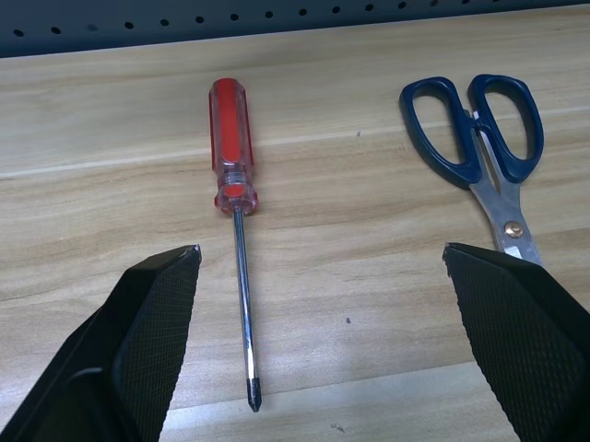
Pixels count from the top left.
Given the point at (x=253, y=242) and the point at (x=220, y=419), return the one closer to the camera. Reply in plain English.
Closer: the point at (x=220, y=419)
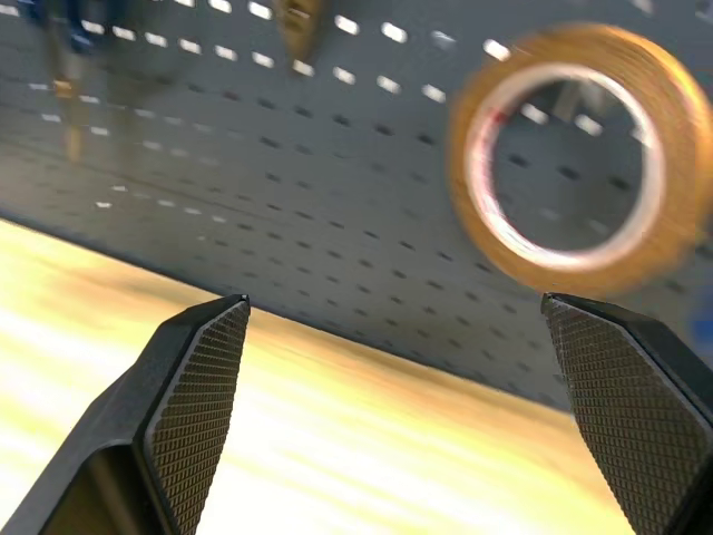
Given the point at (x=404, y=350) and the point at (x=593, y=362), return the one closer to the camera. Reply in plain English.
Closer: the point at (x=593, y=362)
